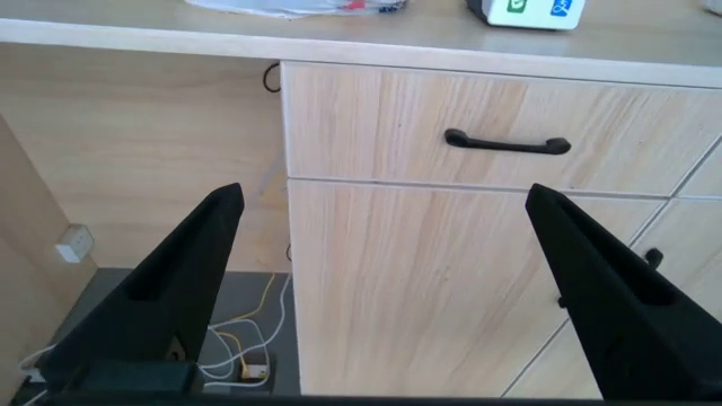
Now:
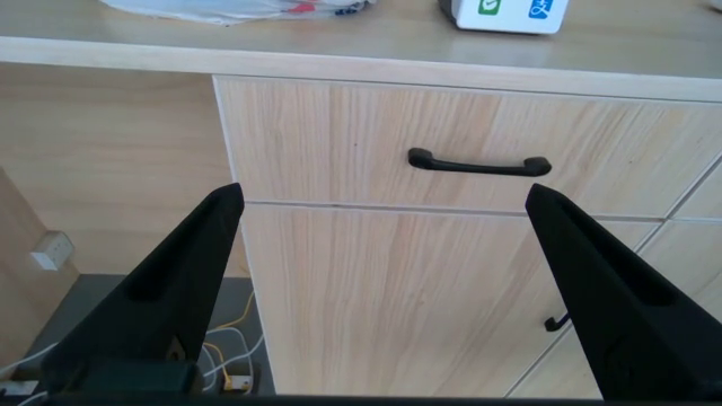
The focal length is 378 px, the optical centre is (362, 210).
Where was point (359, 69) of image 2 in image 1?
[408, 56]
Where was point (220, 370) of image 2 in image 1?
[238, 359]
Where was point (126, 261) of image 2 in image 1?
[144, 255]
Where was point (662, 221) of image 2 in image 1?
[667, 199]
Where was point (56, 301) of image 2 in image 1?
[77, 293]
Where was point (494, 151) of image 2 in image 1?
[520, 132]
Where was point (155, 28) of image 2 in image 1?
[228, 21]
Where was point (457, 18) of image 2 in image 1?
[488, 15]
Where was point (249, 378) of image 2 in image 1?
[266, 367]
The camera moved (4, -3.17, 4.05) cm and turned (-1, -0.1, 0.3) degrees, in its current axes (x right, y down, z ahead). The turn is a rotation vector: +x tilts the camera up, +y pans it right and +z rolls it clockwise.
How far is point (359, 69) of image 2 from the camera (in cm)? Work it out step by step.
Match in image 1: (408, 56)
Lens distortion: small
With the camera's turn undone = (408, 56) rotated by (1, 0.1, -0.3) degrees = (408, 48)
Parallax in x = 408 - 359 = 49 px
Pixels from centre = 408 - 362 = 46 px
Depth = (focal length × move right - pixels from centre × move ahead) / parallax = (378 × 4 - 46 × 4.05) / 49 = (1512 - 186.3) / 49 = 1325.7 / 49 = 27.1 cm
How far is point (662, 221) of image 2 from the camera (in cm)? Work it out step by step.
Match in image 1: (667, 199)
Lens distortion: small
With the camera's turn undone = (667, 199) rotated by (1, 0.1, -0.3) degrees = (668, 191)
Parallax in y = 191 - 221 = -30 px
Pixels from centre = 191 - 210 = -19 px
Depth = (focal length × move down - pixels from centre × move ahead) / parallax = (378 × (-3.17) - (-19) × 4.05) / (-30) = (-1198.26 - (-76.95)) / (-30) = -1121.31 / (-30) = 37.4 cm
